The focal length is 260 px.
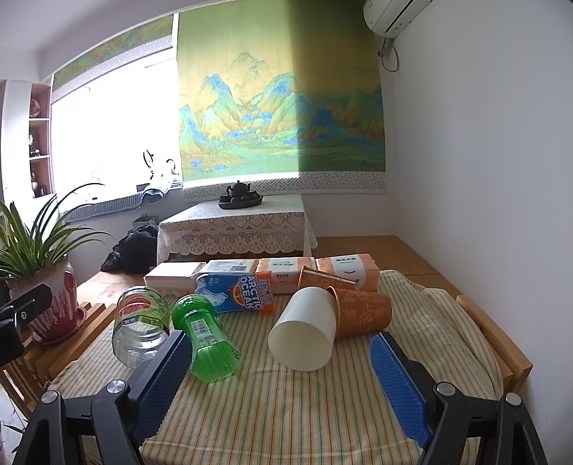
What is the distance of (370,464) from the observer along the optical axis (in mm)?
147

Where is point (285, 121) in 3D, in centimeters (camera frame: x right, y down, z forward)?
(-0.4, -76.0, 166.7)

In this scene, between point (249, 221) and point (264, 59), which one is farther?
point (264, 59)

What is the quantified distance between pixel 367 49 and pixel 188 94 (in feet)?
4.336

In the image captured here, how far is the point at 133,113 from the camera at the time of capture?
2.228m

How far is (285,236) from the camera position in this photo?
115.6 centimetres

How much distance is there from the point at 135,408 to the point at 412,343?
1.124 ft

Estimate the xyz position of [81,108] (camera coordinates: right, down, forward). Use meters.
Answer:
(-2.444, -1.620, 2.156)

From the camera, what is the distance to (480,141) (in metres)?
0.783

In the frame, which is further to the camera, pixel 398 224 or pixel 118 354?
pixel 398 224

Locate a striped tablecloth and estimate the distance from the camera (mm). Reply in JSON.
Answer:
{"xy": [279, 410], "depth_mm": 221}

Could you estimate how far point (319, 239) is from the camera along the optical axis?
1.824 m

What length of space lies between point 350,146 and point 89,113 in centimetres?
290.8

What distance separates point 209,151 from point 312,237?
1.052 meters

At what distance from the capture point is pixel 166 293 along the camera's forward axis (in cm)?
46.5

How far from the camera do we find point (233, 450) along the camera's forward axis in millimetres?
171

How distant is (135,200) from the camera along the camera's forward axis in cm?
179.8

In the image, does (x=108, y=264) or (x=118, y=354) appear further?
(x=108, y=264)
